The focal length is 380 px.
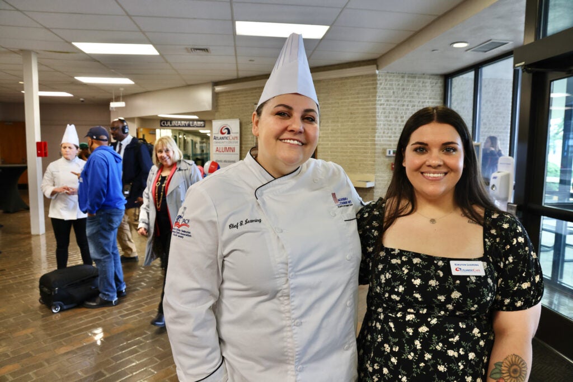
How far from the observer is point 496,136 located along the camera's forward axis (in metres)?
6.40

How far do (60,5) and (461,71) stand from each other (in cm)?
682

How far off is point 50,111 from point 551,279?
17.3 metres

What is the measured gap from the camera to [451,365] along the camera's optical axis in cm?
126

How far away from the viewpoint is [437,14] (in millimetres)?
5137

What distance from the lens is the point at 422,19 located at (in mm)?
5340

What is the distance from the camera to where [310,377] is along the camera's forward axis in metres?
1.26

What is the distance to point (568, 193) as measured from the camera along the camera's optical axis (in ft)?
10.4

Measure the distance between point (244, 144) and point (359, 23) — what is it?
5245mm

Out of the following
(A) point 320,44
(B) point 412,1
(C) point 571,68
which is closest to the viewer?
(C) point 571,68

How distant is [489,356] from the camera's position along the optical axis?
1.31 meters

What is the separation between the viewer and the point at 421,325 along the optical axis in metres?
1.29

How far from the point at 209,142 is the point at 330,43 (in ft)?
28.4

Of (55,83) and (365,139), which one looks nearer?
(365,139)

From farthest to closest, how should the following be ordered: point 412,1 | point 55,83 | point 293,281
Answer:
point 55,83
point 412,1
point 293,281

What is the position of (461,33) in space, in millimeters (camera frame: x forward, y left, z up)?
(5199, -2408, 2158)

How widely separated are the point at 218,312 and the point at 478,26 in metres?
5.17

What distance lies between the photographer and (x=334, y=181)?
5.09 ft

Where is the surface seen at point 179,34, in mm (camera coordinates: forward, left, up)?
(6188, 1741, 2559)

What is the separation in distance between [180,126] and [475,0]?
8.92m

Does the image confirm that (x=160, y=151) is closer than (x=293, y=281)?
No

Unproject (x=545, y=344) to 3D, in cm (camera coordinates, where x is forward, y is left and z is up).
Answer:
(330, -226, -134)

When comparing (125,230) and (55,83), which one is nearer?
(125,230)
